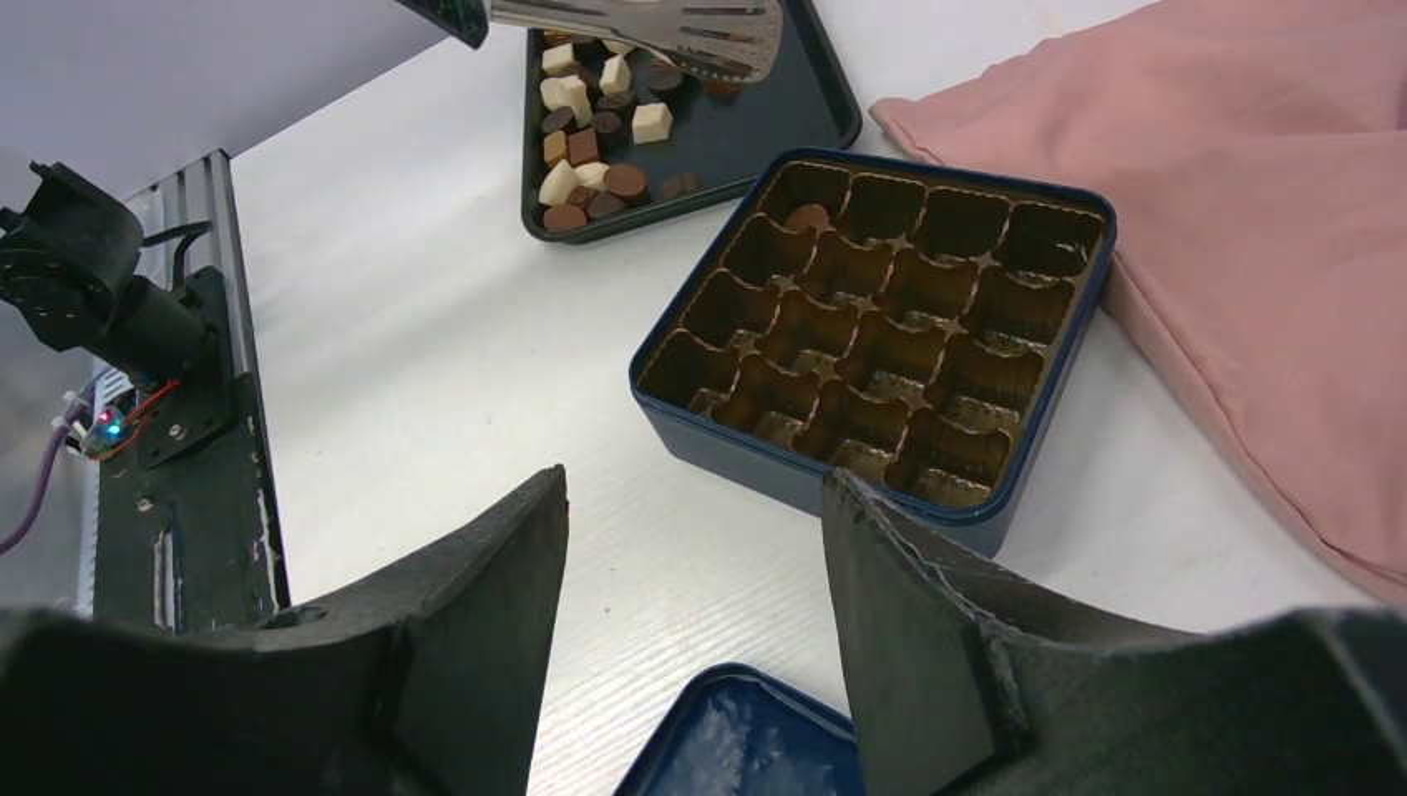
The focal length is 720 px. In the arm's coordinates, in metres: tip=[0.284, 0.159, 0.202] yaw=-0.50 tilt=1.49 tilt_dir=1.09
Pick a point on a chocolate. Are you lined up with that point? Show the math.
Chocolate: pixel (564, 216)
Where the gripper would land if lowered straight down: (806, 688)
Gap right in the image: about -0.137 m
Gap up in the image: about 0.315 m
Image right, in the arm's axes = (cos(yaw), sin(yaw)) = (cos(-0.50), sin(-0.50)) = (0.878, -0.479)
Image up, in the arm's axes = (-sin(yaw), cos(yaw)) = (0.479, 0.878)
Move = gap right * image right + gap up * image up = -0.137 * (0.878, -0.479) + 0.315 * (0.479, 0.878) = (0.031, 0.342) m
Goal = tip + move = (0.284, 0.159) + (0.031, 0.342) = (0.315, 0.501) m
Length of the move = sqrt(0.031^2 + 0.342^2) = 0.343 m
Lined up (within 0.02 m)? 0.343 >= 0.02, so no
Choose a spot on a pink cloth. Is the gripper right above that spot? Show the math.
Pink cloth: pixel (1213, 108)
Where the gripper would land if lowered straight down: (806, 688)
Gap right in the image: about 0.242 m
Gap up in the image: about 0.266 m
Image right, in the arm's axes = (cos(yaw), sin(yaw)) = (cos(-0.50), sin(-0.50)) = (0.878, -0.479)
Image up, in the arm's axes = (-sin(yaw), cos(yaw)) = (0.479, 0.878)
Move = gap right * image right + gap up * image up = 0.242 * (0.878, -0.479) + 0.266 * (0.479, 0.878) = (0.340, 0.118) m
Goal = tip + move = (0.284, 0.159) + (0.340, 0.118) = (0.624, 0.277) m
Length of the move = sqrt(0.340^2 + 0.118^2) = 0.360 m
Lined up (within 0.02 m)? 0.360 >= 0.02, so no
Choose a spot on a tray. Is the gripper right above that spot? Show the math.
Tray: pixel (861, 344)
Where the gripper would land if lowered straight down: (806, 688)
Gap right in the image: about 0.045 m
Gap up in the image: about 0.150 m
Image right, in the arm's axes = (cos(yaw), sin(yaw)) = (cos(-0.50), sin(-0.50)) = (0.878, -0.479)
Image up, in the arm's axes = (-sin(yaw), cos(yaw)) = (0.479, 0.878)
Move = gap right * image right + gap up * image up = 0.045 * (0.878, -0.479) + 0.150 * (0.479, 0.878) = (0.111, 0.110) m
Goal = tip + move = (0.284, 0.159) + (0.111, 0.110) = (0.395, 0.269) m
Length of the move = sqrt(0.111^2 + 0.110^2) = 0.156 m
Lined up (within 0.02 m)? 0.156 >= 0.02, so no
